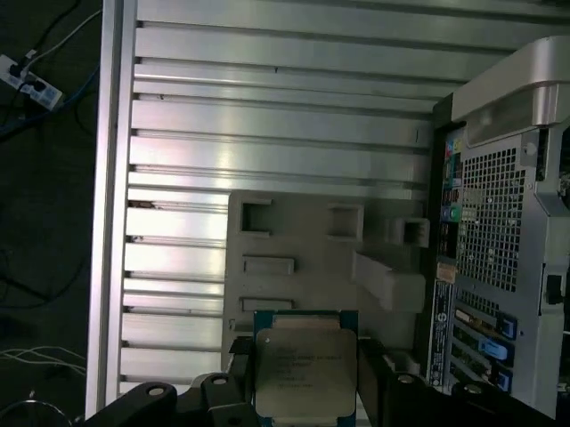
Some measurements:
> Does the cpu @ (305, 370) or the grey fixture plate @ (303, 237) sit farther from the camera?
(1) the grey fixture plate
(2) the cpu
(1) the grey fixture plate
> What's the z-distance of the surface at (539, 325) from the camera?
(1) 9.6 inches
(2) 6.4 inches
(1) 9.6 inches
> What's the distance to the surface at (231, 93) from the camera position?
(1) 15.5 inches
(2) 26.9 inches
(1) 15.5 inches
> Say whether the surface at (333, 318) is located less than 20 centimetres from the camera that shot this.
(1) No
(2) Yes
(2) Yes
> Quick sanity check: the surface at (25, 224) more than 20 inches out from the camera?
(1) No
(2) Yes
(2) Yes
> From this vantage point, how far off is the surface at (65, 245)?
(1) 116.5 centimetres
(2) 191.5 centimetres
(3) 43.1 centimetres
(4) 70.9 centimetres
(1) 116.5 centimetres
